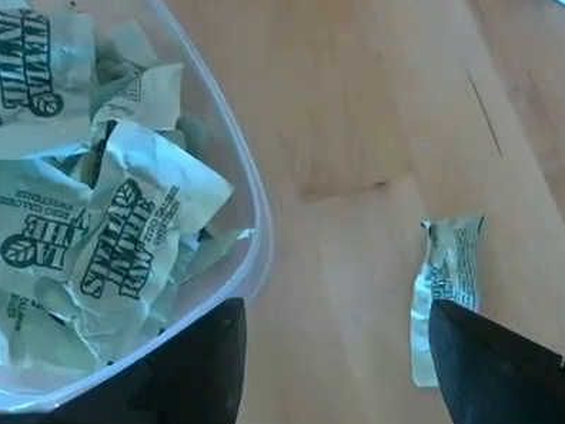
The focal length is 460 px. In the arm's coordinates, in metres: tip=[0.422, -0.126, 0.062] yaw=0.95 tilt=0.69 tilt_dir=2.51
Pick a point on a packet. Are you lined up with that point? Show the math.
Packet: pixel (447, 276)
Where the gripper would land if it went straight down: (327, 343)
Offset right in the image: about 0.038 m
Offset up in the image: about 0.020 m
Image right, in the arm's axes = (cos(yaw), sin(yaw)) = (cos(0.95), sin(0.95)) = (0.582, 0.813)
Image up, in the arm's axes = (-sin(yaw), cos(yaw)) = (-0.813, 0.582)
Move = offset right * image right + offset up * image up = 0.038 * (0.582, 0.813) + 0.020 * (-0.813, 0.582) = (0.006, 0.043) m
New position = tip + move = (0.422, -0.126) + (0.006, 0.043) = (0.428, -0.083) m
Length of the move = sqrt(0.006^2 + 0.043^2) = 0.043 m
Lined up (within 0.02 m)? 0.043 >= 0.02, so no
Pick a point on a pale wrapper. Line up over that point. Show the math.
Pale wrapper: pixel (161, 193)
Where the gripper would land if it went straight down: (327, 343)
Offset right in the image: about -0.045 m
Offset up in the image: about 0.033 m
Image right, in the arm's axes = (cos(yaw), sin(yaw)) = (cos(0.95), sin(0.95)) = (0.582, 0.813)
Image up, in the arm's axes = (-sin(yaw), cos(yaw)) = (-0.813, 0.582)
Move = offset right * image right + offset up * image up = -0.045 * (0.582, 0.813) + 0.033 * (-0.813, 0.582) = (-0.053, -0.017) m
New position = tip + move = (0.422, -0.126) + (-0.053, -0.017) = (0.369, -0.143) m
Length of the move = sqrt((-0.053)^2 + (-0.017)^2) = 0.056 m
Lined up to begin with (within 0.02 m)? 0.056 >= 0.02, so no
